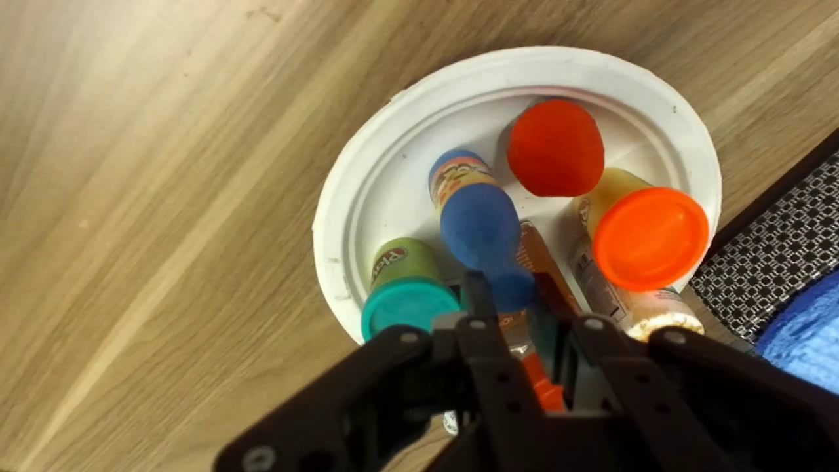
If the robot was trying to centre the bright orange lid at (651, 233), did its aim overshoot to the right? no
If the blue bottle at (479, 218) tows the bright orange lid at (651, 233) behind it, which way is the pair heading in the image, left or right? left
